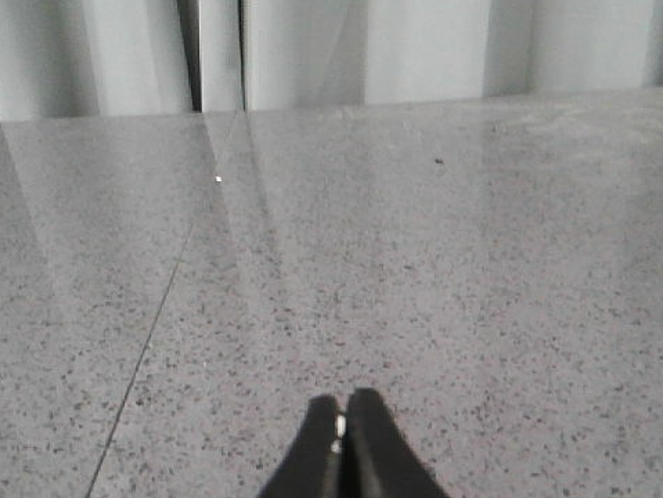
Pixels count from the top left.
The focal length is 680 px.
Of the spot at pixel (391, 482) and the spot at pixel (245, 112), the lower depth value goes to the spot at pixel (391, 482).
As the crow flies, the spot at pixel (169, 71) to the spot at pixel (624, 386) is 20.6in.
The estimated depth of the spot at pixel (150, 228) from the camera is 16.4in.
